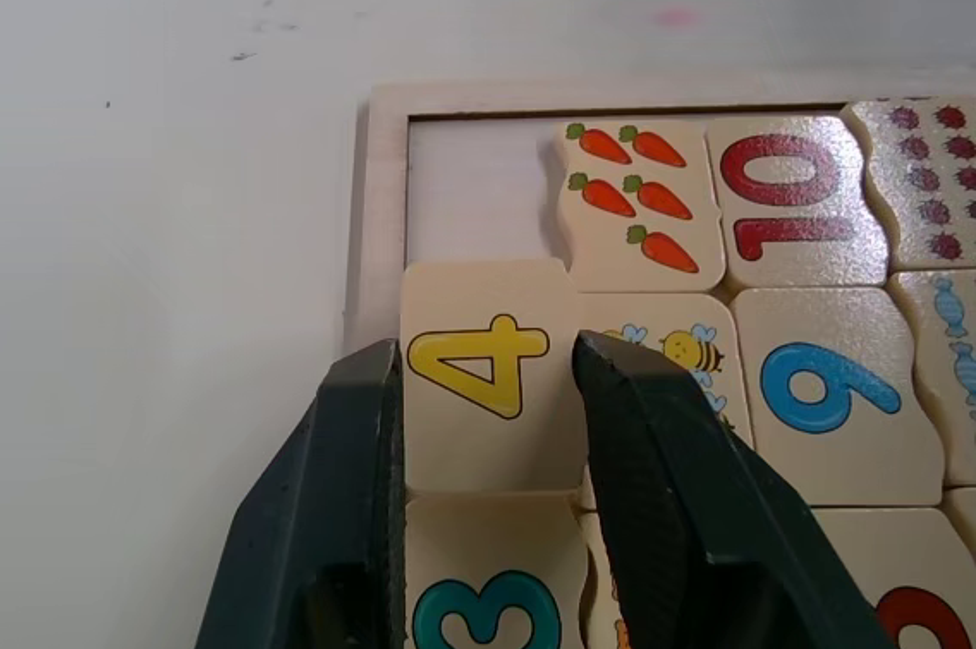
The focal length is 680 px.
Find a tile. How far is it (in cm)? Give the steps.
Pixel: (841, 424)
Endpoints: (821, 289), (858, 503)
Size in pixels = sqrt((858 - 821)**2 + (503 - 289)**2) = 217 px
Physical size ~ 3.5 cm
Depth = focal length * physical size / size in pixels = 680 * 3.5 / 217 = 11.0 cm
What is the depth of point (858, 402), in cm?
10.7
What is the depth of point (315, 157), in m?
0.136
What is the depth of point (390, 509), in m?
0.070
